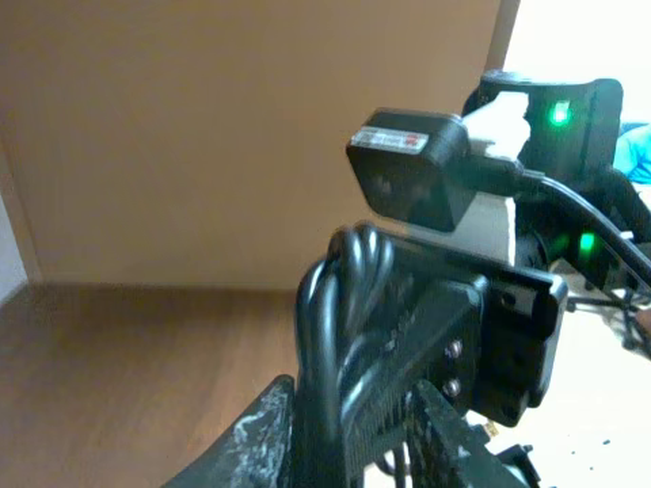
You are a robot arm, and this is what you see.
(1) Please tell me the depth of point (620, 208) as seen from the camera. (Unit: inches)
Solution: 9.1
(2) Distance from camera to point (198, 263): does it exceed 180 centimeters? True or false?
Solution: False
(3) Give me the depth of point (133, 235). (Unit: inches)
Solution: 35.0
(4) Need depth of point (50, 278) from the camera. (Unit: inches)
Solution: 37.1
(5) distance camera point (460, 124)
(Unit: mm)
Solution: 155
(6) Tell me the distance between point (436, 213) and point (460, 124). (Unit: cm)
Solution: 3.5
